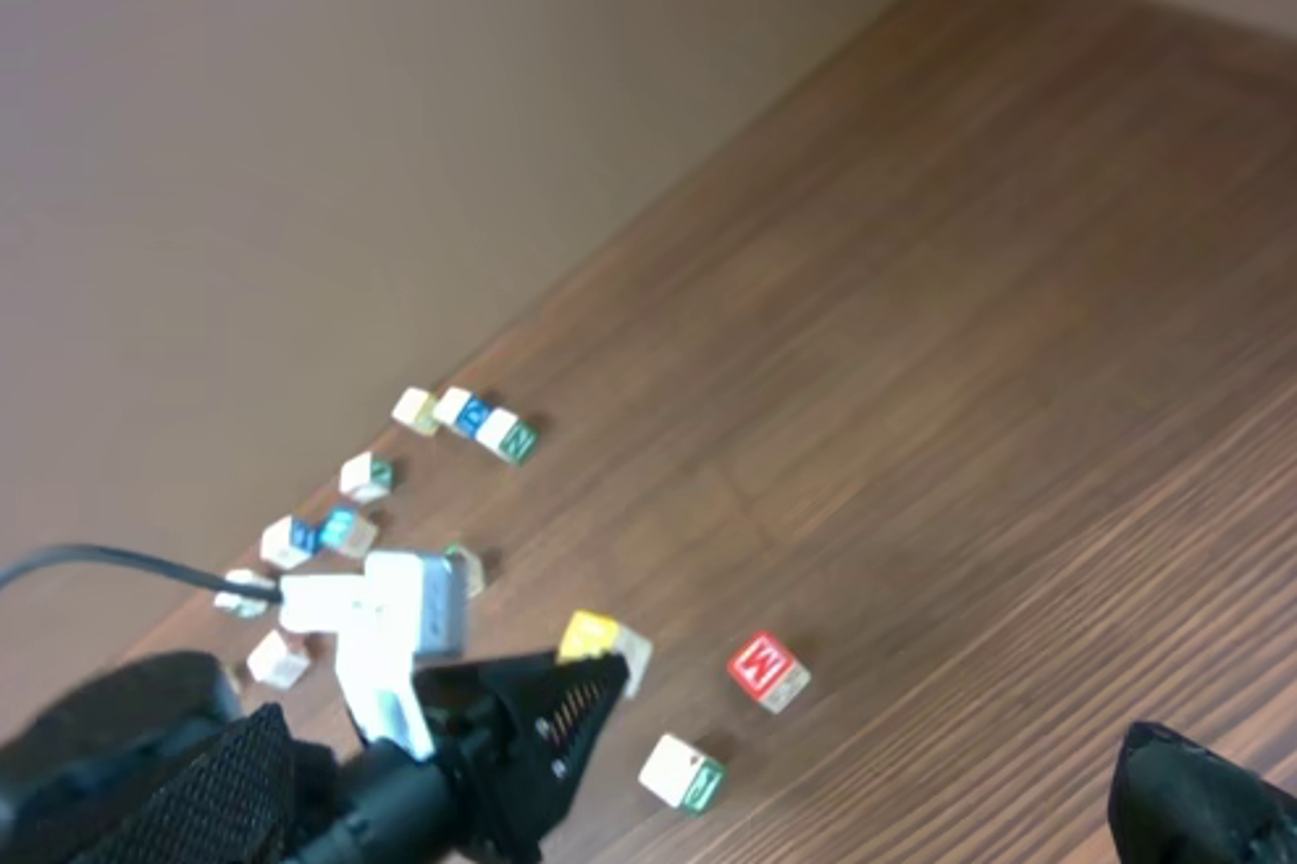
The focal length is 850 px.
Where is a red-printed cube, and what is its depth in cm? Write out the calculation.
Pixel: (765, 665)
Edges: (743, 647), (793, 698)
Size in the image = √((793 − 743)² + (698 − 647)²) = 71 px
Real size ≈ 4.0 cm
Distance from the camera = focal length × real size / size in the image = 850 × 4.0 / 71 = 47.9 cm
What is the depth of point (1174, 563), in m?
0.442
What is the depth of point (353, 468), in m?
0.753
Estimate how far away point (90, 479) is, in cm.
70.5
